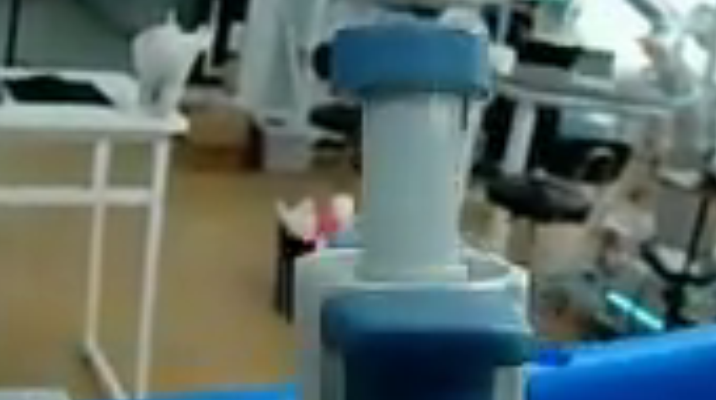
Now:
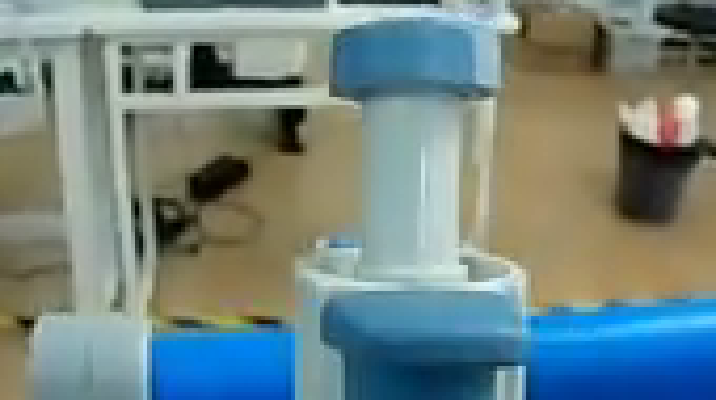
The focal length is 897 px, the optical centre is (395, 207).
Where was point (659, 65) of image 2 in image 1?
[313, 165]
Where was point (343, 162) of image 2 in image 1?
[5, 262]
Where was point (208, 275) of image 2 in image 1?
out of view
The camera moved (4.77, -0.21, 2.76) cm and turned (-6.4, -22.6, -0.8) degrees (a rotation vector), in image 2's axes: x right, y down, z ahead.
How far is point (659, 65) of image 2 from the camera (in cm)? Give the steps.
Match in image 1: (313, 165)
Lens distortion: too large to triangulate
Estimated depth ≈ 417.8 cm
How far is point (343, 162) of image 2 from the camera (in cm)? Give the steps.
Match in image 1: (5, 262)
Lens distortion: too large to triangulate
Estimated depth ≈ 296.1 cm
